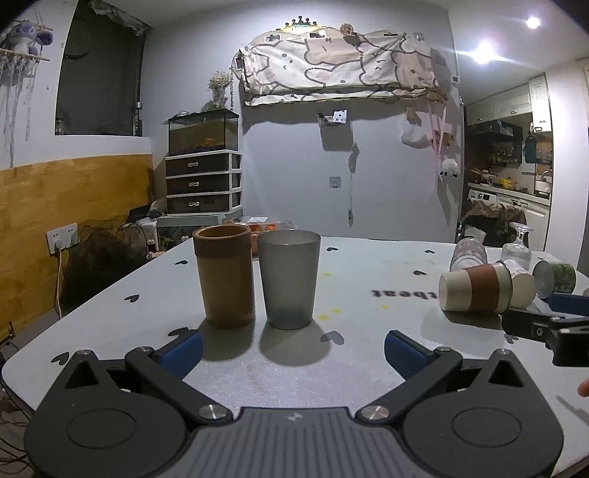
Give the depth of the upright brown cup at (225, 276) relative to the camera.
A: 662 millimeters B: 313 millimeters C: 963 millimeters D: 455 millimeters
B: 313 millimeters
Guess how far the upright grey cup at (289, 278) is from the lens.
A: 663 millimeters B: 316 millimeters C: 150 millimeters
B: 316 millimeters
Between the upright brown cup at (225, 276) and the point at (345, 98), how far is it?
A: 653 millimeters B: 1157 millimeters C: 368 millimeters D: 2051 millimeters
B: 1157 millimeters
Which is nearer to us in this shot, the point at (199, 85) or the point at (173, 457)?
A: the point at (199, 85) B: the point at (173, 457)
B: the point at (173, 457)
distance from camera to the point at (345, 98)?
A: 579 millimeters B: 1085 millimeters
B: 1085 millimeters
